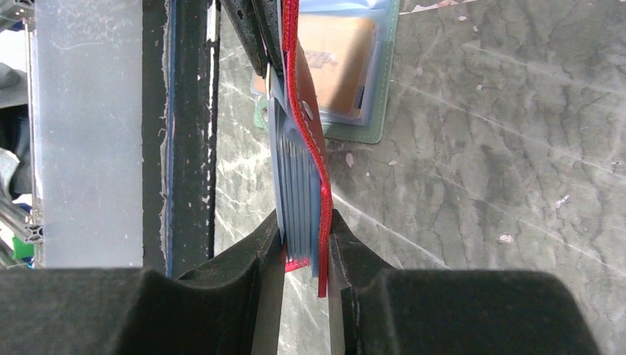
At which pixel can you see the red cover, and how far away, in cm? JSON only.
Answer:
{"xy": [322, 200], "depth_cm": 11.1}

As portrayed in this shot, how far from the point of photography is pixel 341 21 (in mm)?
190

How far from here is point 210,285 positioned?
63 mm

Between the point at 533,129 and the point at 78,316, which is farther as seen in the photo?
the point at 533,129

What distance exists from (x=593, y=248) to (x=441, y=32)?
0.401ft

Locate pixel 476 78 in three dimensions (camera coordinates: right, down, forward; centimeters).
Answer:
(7.8, -4.8, 15.8)

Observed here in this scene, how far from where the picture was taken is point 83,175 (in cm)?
45.7

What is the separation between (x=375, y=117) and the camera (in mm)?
189

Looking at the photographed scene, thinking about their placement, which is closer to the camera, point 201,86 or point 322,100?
point 322,100

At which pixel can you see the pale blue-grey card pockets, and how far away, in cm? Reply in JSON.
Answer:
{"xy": [297, 185], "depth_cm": 11.1}

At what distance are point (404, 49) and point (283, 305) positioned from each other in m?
0.20

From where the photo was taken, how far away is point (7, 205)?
27.25 inches

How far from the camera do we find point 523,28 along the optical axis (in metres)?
0.15

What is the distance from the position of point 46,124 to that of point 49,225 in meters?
0.18

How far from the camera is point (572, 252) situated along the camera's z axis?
13.9cm

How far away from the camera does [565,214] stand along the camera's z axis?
0.14 meters

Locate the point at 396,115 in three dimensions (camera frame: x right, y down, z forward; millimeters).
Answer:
(44, -35, 183)

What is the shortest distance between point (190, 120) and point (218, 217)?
0.10 m

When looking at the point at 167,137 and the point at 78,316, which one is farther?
the point at 167,137
